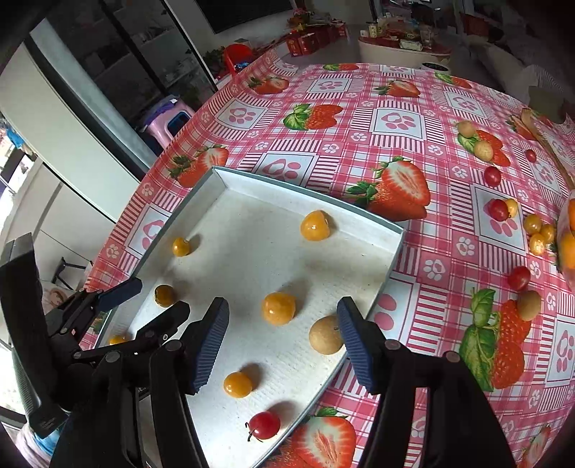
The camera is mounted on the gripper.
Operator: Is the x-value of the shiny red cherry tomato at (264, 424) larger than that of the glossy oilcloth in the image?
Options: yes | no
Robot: no
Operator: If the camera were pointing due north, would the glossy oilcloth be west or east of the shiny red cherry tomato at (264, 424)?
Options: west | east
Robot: east
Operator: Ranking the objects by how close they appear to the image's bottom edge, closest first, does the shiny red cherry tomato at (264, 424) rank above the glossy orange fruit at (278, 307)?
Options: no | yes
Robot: yes
